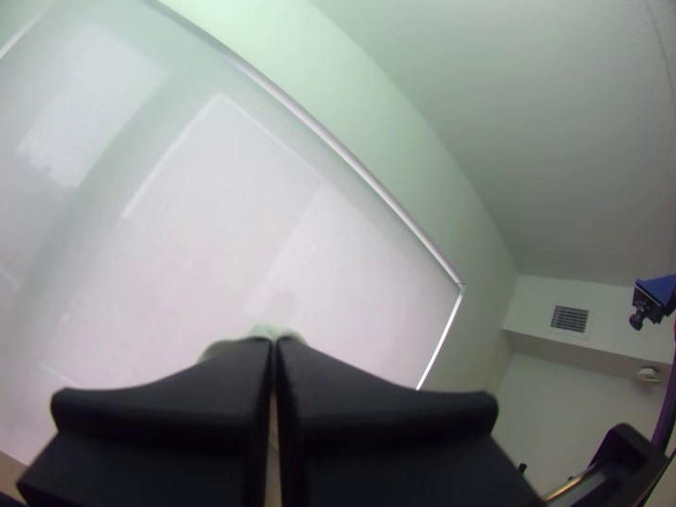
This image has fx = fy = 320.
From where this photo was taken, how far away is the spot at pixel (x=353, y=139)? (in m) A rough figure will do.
1.02 metres

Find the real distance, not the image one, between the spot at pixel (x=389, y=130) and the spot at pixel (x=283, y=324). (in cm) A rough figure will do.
76 centimetres

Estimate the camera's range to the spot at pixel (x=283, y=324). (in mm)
908 millimetres

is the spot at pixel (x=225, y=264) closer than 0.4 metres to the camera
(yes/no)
no

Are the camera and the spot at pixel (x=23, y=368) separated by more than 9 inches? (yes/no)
yes

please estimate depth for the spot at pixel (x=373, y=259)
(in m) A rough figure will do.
1.09 metres

